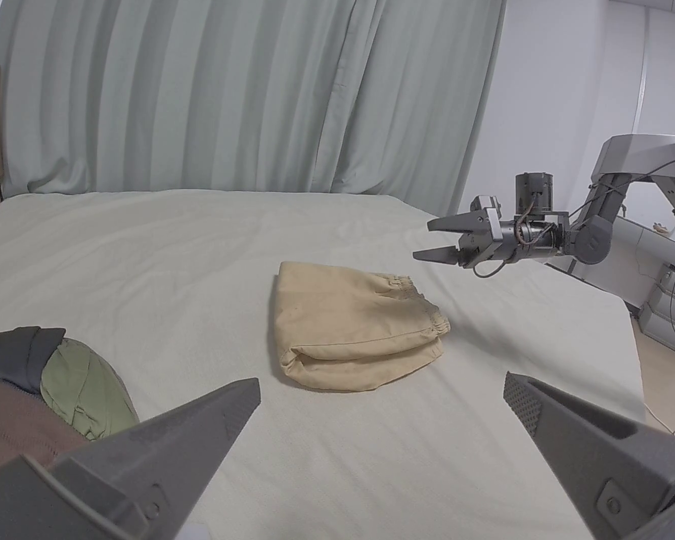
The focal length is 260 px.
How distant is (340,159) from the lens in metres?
1.410

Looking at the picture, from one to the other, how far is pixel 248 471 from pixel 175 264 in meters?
0.407

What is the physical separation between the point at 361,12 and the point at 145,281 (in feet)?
4.626

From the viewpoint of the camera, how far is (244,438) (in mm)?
234

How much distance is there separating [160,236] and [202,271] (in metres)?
0.207

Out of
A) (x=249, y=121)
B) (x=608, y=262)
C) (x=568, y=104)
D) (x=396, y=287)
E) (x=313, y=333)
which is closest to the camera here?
(x=313, y=333)

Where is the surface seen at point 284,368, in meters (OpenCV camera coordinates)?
(-0.062, 0.112, 0.293)

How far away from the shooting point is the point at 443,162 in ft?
5.808

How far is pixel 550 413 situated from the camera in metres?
0.056

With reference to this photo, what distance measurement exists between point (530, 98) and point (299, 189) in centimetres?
184.2

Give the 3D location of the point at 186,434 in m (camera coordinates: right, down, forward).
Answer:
(-0.042, 0.044, 0.061)

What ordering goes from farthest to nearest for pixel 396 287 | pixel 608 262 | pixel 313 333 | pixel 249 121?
pixel 608 262 > pixel 249 121 > pixel 396 287 > pixel 313 333

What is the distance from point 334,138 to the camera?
1242mm

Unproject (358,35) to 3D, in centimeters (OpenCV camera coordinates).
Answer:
(6.1, -111.9, 97.8)

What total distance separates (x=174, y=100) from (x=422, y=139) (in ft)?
4.821

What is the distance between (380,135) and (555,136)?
1.338m

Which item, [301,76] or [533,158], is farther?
[533,158]

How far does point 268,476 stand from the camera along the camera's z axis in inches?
8.08

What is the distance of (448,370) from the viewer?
1.161 feet

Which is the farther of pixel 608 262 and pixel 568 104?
pixel 608 262

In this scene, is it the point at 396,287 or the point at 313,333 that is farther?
the point at 396,287

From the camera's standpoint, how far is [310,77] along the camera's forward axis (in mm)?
1050

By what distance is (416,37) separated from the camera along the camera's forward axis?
1144 millimetres
